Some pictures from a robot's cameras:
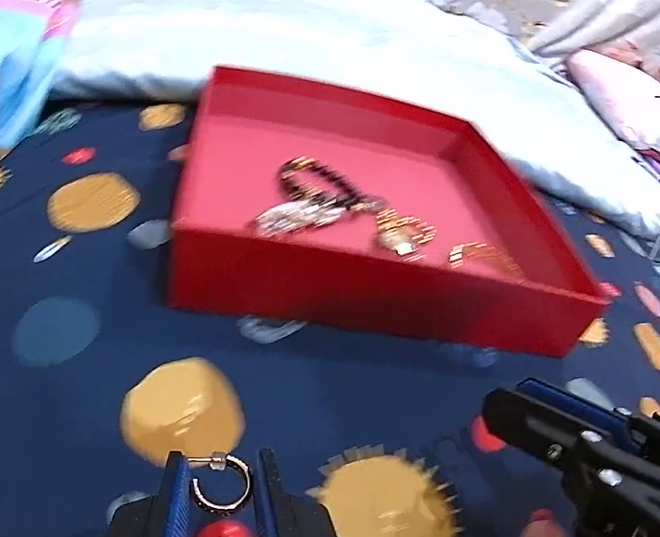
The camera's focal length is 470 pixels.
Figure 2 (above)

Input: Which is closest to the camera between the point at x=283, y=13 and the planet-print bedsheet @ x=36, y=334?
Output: The planet-print bedsheet @ x=36, y=334.
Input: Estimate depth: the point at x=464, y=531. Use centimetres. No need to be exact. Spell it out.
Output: Seventeen centimetres.
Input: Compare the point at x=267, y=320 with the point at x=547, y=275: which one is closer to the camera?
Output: The point at x=267, y=320.
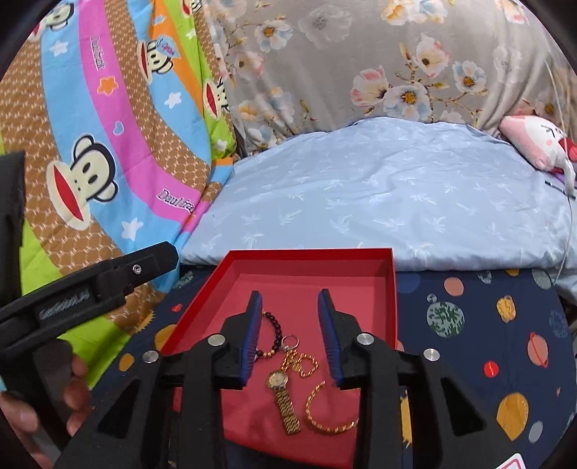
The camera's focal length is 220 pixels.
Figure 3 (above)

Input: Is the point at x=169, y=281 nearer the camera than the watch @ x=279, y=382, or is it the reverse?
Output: The watch @ x=279, y=382.
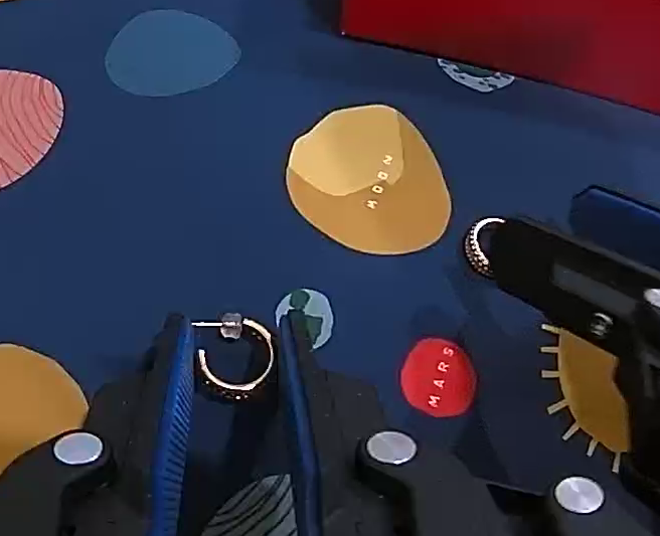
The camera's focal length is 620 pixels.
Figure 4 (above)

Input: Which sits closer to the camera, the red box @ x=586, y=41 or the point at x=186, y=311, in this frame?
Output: The point at x=186, y=311.
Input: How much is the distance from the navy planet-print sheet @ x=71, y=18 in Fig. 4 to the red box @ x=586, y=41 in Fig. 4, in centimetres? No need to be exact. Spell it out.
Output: Seventeen centimetres.
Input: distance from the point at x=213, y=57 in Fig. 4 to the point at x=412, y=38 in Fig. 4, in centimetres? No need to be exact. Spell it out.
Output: Six centimetres.
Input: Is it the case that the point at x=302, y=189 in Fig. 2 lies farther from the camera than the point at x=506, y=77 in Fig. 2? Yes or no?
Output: No.
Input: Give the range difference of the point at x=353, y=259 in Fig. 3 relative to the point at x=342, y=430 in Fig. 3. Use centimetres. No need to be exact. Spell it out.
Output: Fourteen centimetres.
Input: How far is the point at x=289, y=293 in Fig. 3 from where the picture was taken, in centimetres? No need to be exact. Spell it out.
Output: Thirty centimetres.
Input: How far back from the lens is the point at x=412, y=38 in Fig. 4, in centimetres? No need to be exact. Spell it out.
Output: Nineteen centimetres.
